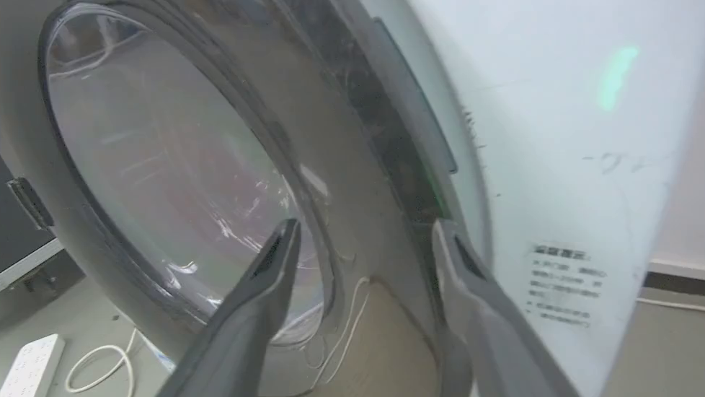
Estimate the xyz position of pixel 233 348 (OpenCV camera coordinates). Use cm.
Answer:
(-2.4, 3.0, 6.9)

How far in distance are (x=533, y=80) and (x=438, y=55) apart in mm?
35

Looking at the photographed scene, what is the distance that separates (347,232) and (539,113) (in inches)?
3.32

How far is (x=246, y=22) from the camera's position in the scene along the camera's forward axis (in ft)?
0.369

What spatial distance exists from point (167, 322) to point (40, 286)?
943 millimetres

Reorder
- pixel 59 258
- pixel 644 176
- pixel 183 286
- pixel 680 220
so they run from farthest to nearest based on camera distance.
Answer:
pixel 59 258, pixel 680 220, pixel 183 286, pixel 644 176

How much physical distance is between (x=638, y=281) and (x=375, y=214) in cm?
11.4

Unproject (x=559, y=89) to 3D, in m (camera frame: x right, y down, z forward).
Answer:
(0.072, -0.038, 0.121)

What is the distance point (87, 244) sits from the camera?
0.393 metres

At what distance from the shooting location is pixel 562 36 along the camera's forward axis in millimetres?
114

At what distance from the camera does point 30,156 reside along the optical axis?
34.9 centimetres

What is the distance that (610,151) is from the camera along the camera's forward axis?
0.123m

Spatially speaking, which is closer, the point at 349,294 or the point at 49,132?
the point at 349,294

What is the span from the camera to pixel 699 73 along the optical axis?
0.101 meters

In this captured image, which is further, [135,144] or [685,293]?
[685,293]

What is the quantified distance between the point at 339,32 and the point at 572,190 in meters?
0.105

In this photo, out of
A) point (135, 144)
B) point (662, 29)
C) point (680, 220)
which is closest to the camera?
point (662, 29)

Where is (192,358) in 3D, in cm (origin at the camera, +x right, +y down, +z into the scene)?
(-3.1, 3.1, 6.6)

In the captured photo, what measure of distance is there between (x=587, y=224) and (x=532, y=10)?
3.31 inches

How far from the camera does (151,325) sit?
1.318 ft

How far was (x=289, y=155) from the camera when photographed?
5.41 inches

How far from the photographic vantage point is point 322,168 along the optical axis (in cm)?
13.0

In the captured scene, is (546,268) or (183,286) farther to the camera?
(183,286)
